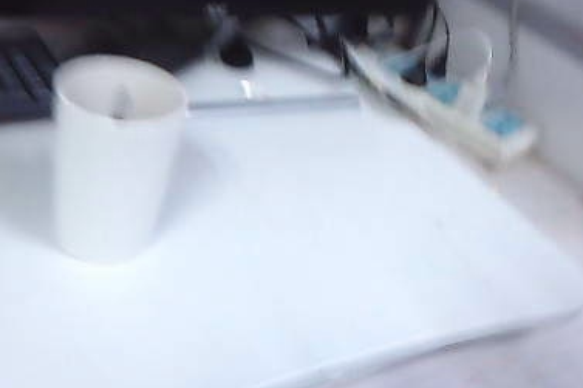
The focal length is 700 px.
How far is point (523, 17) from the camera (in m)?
0.911
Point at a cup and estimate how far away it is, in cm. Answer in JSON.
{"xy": [110, 220], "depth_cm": 46.1}
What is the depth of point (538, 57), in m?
0.901
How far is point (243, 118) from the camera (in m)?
0.708
